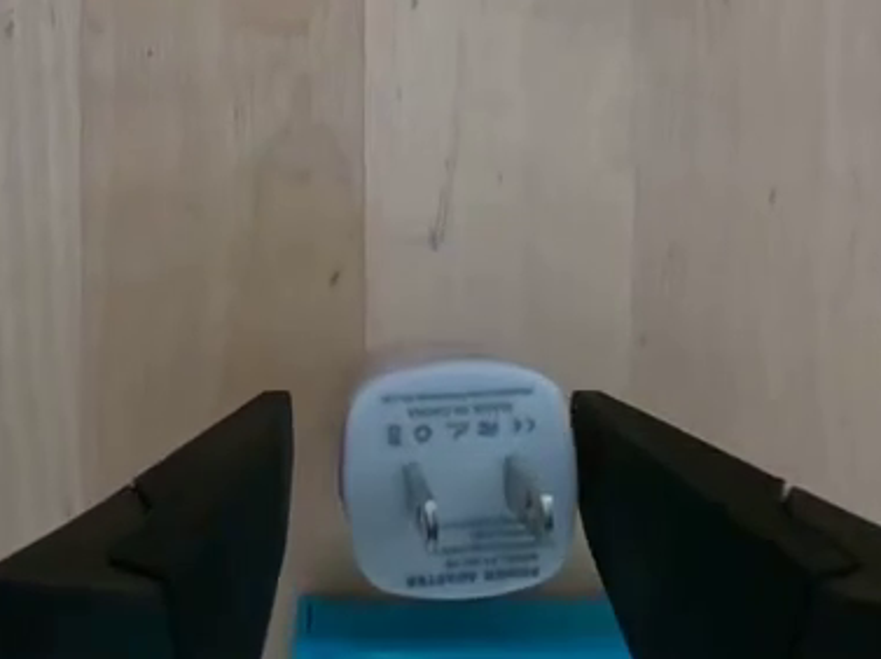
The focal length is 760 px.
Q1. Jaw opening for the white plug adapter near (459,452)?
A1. 2.8 centimeters wide.

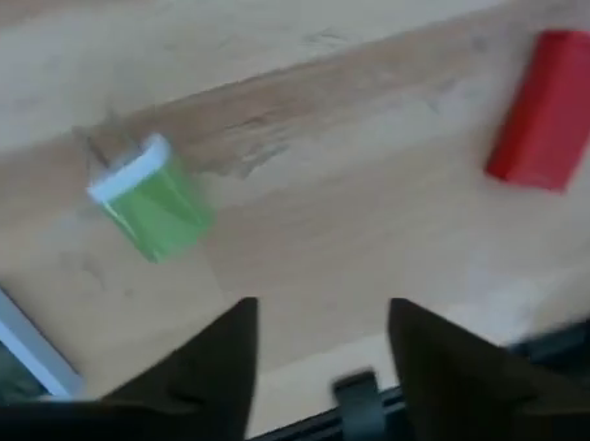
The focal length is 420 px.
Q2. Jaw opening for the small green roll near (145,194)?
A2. 3.6 centimeters wide.

